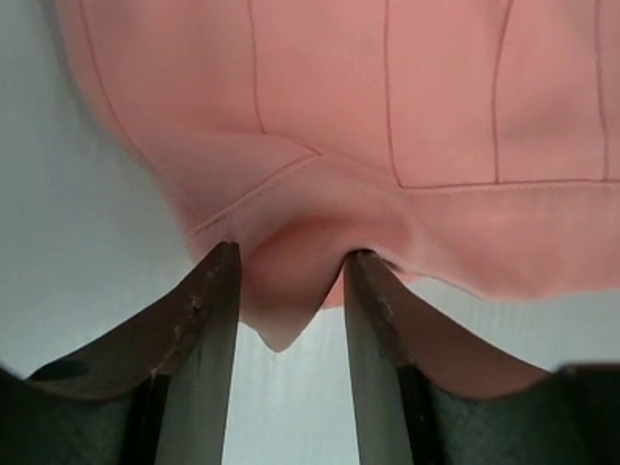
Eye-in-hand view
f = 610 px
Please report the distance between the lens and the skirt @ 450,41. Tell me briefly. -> Around 184mm.
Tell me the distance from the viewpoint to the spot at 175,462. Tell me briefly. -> Around 84mm.
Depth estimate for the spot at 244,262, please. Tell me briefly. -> Roughly 158mm.
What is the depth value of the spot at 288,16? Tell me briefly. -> Estimated at 165mm.
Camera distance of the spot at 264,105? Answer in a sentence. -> Its depth is about 168mm.
